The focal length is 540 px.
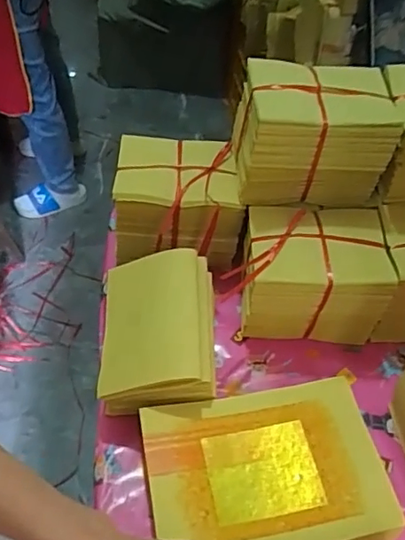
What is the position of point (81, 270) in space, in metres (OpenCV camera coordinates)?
(-0.373, 0.000, 1.691)

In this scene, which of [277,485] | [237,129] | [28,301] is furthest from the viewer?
[28,301]

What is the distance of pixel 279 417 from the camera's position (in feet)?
1.881

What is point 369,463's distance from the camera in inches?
21.32

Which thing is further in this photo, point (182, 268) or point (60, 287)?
point (60, 287)

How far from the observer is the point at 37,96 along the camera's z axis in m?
1.529

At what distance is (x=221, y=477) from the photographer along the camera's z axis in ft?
1.736

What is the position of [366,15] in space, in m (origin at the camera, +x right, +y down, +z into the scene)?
(0.362, -0.561, 1.192)

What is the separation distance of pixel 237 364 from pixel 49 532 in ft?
1.176

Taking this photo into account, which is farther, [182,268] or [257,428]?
[182,268]

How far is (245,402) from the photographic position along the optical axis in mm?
582

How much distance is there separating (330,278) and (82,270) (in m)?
1.195

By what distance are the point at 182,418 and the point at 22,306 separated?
1.145 m

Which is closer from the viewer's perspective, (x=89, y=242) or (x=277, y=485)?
(x=277, y=485)

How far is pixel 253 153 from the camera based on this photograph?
613mm

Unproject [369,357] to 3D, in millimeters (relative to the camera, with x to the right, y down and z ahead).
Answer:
(211, 110, 682)

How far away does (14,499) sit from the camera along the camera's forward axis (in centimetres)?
33.9

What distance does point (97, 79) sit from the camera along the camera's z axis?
7.412ft

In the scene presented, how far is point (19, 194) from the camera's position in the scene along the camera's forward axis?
1.802m

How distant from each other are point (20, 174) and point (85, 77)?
70.2cm

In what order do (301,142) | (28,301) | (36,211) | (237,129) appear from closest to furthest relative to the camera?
(301,142) < (237,129) < (28,301) < (36,211)

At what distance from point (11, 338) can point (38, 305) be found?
12.7cm

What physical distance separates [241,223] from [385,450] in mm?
315
